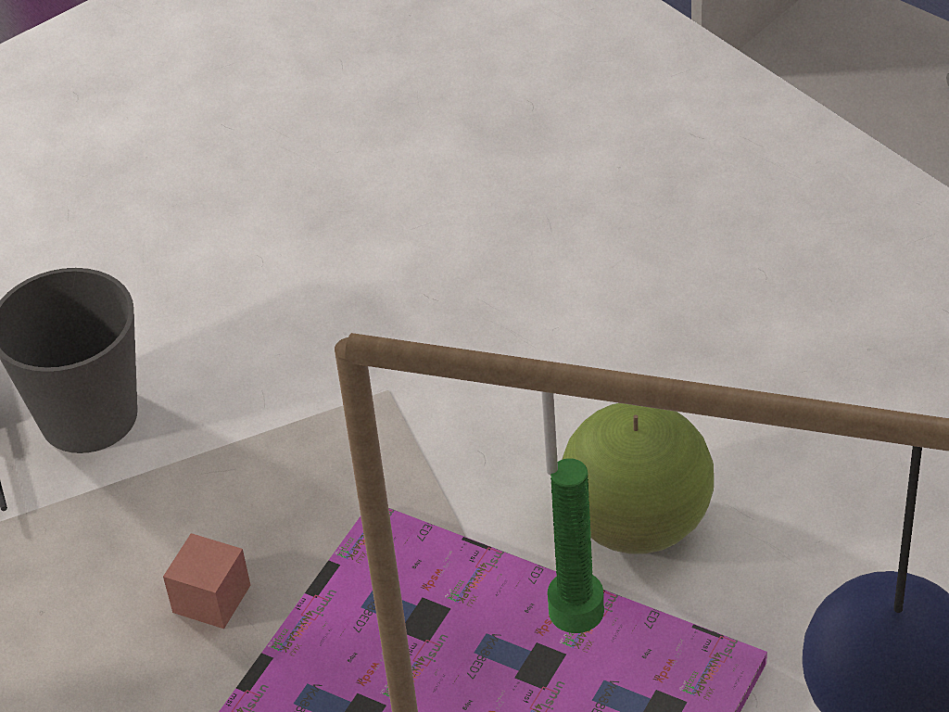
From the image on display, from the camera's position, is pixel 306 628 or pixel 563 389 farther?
pixel 306 628

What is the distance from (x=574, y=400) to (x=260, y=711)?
0.28 meters

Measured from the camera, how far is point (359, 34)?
1.55 metres

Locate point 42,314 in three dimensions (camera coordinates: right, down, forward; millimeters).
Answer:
(-253, -24, 1292)

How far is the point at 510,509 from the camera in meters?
1.24

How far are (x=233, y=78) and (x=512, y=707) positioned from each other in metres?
0.57

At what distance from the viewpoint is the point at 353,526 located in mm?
1226

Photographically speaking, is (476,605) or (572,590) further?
(476,605)

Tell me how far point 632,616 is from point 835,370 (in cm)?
22.4

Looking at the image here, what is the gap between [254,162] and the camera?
4.805ft

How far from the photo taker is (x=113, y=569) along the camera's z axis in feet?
4.04

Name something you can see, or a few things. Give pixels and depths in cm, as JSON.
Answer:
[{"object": "bolt", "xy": [573, 553], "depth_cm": 70.7}, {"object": "cup", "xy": [69, 335], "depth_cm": 130.8}]

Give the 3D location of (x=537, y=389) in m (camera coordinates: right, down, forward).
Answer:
(0.019, 0.010, 0.657)

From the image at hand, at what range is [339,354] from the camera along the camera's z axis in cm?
67.1

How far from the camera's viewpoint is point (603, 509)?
116.9 cm

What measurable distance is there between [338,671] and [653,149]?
45.8cm

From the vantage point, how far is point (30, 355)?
129.6 cm

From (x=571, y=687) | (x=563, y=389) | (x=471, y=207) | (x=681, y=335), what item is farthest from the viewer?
(x=471, y=207)
